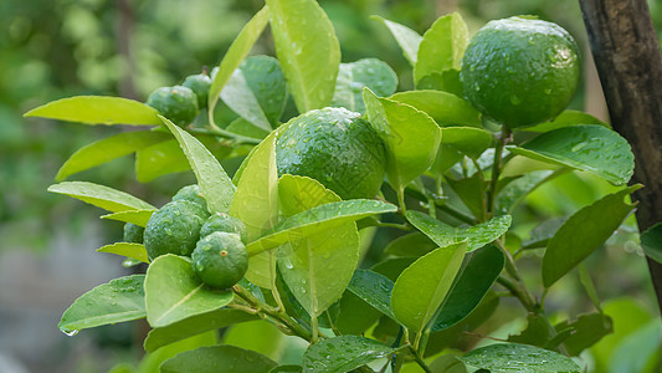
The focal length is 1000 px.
* **the green leaf at (258, 207) actual length (centimeters):** 5.4
* **the cluster of small limes at (195, 238) len (centimeters):** 4.7
* **the glossy green leaf at (318, 221) measured length (centimeters):** 5.6
* **the green lime at (521, 71) aperture needed (centimeters):** 4.9
